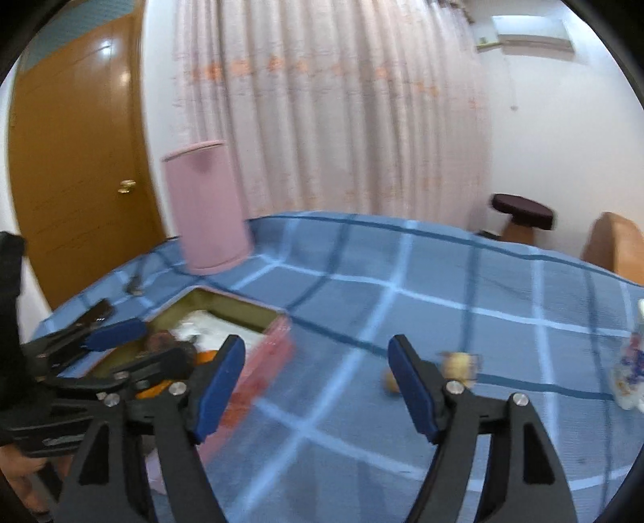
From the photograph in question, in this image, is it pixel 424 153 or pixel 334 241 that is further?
pixel 424 153

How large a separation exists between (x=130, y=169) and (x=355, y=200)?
3.787 ft

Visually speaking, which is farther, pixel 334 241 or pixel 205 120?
pixel 205 120

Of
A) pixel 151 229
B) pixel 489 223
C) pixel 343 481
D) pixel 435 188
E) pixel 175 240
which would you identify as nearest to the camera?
pixel 343 481

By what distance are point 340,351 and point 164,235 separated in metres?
1.078

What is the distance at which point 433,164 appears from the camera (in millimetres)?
1469

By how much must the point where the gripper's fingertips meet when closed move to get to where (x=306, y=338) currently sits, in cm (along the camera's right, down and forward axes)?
(-1.0, 3.0, 12.9)

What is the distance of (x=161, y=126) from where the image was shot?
0.771 meters

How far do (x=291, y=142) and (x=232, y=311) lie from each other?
0.947 meters

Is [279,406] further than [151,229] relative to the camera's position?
No

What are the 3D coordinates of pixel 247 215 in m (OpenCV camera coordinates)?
(-0.301, -0.270, 1.055)

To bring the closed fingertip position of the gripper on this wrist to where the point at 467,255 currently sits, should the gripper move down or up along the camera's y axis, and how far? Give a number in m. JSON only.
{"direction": "up", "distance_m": 0.065}

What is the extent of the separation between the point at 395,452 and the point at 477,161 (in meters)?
2.363

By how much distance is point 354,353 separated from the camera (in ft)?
0.756

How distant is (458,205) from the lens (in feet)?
5.800

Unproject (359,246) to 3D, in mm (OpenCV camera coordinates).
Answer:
(69, -44, 373)

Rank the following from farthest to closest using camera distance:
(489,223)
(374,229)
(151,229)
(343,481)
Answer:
(489,223), (151,229), (374,229), (343,481)

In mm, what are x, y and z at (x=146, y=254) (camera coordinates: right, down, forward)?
(-381, -48, 465)

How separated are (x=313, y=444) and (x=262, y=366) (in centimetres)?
7.7

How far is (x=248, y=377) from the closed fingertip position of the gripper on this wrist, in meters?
0.084

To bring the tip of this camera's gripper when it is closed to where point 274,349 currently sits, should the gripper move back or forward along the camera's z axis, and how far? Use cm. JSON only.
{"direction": "forward", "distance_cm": 7.8}

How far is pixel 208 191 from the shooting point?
35.7 cm

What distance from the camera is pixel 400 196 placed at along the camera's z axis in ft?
4.484

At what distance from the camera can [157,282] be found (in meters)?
0.401

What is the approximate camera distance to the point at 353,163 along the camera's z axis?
3.939ft

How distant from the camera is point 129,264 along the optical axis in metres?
0.430

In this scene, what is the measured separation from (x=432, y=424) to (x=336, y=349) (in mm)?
180
